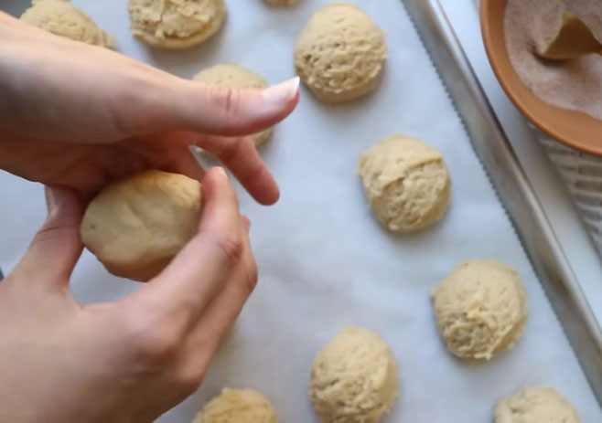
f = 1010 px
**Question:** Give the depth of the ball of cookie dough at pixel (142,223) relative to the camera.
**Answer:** 38.9 cm

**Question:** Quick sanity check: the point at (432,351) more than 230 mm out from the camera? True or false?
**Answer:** True

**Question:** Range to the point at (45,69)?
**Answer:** 35.7 cm

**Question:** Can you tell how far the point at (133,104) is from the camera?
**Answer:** 36.0 cm

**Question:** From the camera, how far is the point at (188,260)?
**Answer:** 35.6 cm

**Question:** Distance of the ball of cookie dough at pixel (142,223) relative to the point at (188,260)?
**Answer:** 4.1 cm

